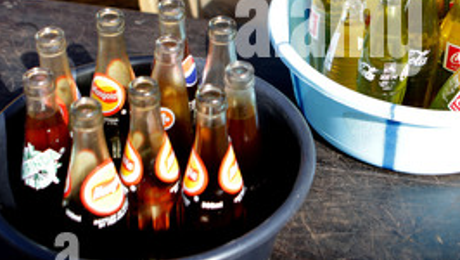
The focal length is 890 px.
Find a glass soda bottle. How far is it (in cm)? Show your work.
Position in the image: (113, 78)
Edge pixels: (109, 9), (116, 167)
Apparent size = sqrt((116 - 109)**2 + (167 - 9)**2) = 158 px
Real size ~ 17.5 cm
Distance from the camera = focal length * real size / apparent size = 890 * 17.5 / 158 = 98.6 cm
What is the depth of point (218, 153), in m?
0.914
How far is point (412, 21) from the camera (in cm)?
109.6
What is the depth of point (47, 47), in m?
0.934
